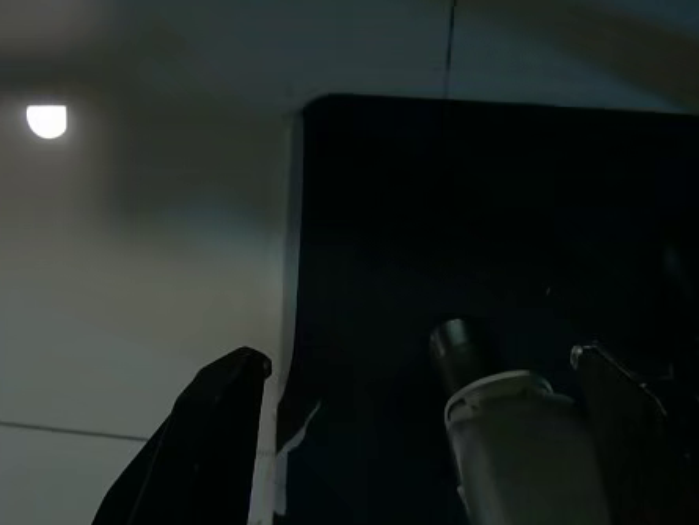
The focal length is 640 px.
between the spot at (333, 510) and the spot at (219, 390) which is further from camera The spot at (333, 510)
What's the camera depth reading for the spot at (522, 387) in centimetres? Round it. 36 centimetres
In three-dimensional space, how far apart are the spot at (522, 387) and the spot at (343, 288) in centimetres? Round it. 27 centimetres
Estimate, in the real 3D scene, the distance from the spot at (336, 392) to the spot at (219, 390). Use centimetres. Round it. 52 centimetres
Please report the distance between the lens and the spot at (464, 319). Use centimetres. Round it. 60 centimetres
distance the spot at (555, 66) and the spot at (464, 319)
Use centimetres. Round it. 26 centimetres
Report the depth value at the spot at (336, 392). Use centimetres. Round it. 60 centimetres
